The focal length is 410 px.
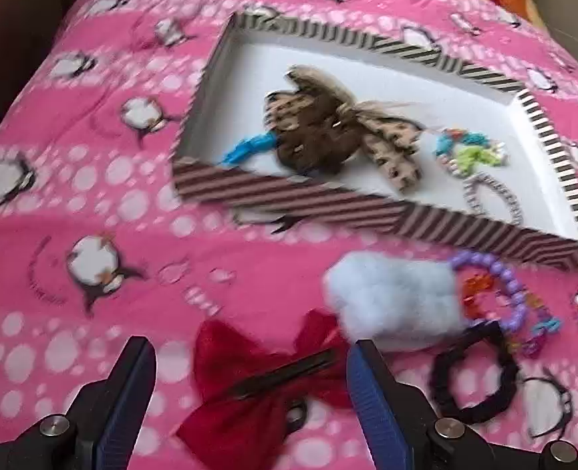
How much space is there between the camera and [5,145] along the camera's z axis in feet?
0.844

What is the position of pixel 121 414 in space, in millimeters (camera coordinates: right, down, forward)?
(-36, 40, 80)

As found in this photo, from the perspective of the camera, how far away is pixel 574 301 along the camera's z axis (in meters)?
0.267

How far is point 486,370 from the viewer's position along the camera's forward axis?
0.731 ft

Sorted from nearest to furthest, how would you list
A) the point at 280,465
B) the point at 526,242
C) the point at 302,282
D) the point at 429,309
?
1. the point at 280,465
2. the point at 429,309
3. the point at 302,282
4. the point at 526,242

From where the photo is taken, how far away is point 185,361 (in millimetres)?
199

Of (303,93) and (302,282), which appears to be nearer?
(302,282)

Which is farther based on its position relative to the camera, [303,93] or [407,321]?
[303,93]

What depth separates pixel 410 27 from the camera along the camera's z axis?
45.3 cm

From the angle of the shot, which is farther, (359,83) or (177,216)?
(359,83)

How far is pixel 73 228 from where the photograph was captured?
9.16 inches

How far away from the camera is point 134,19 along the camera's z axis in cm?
37.4

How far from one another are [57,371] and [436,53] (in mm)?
426

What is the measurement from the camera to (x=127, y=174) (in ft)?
0.869

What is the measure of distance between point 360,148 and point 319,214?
8.5cm

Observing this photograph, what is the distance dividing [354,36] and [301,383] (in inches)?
13.11

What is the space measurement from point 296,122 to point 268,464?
0.792ft

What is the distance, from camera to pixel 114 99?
30.5 cm

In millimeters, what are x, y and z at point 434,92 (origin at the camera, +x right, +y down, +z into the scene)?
(151, -146, 389)

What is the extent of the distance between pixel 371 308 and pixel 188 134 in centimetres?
16.4

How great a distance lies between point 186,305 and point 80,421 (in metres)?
0.147

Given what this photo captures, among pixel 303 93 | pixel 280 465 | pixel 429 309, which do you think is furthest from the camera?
pixel 303 93

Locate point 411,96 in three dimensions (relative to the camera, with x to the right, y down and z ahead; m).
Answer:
(0.122, -0.135, 0.375)
